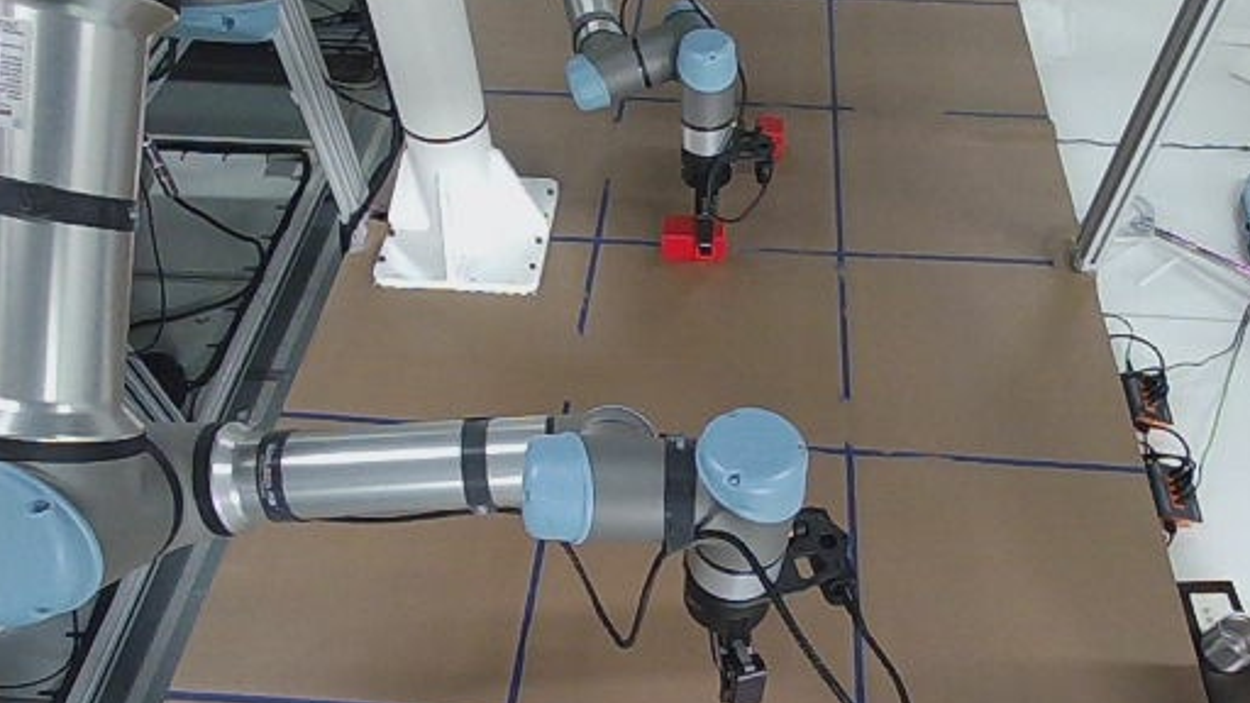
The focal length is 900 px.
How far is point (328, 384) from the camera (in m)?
1.305
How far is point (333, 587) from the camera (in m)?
1.123
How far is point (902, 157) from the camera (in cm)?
162.0
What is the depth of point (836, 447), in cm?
123.6
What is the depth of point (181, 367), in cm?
227.6
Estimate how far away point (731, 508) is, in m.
0.601
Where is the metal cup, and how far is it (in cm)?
(1234, 640), 109.3 cm
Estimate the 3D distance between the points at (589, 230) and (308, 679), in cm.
83.3
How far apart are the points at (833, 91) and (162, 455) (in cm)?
143.4
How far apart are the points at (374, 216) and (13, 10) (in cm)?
94.6
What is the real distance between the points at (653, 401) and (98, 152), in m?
0.814
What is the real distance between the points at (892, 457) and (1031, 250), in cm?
50.5
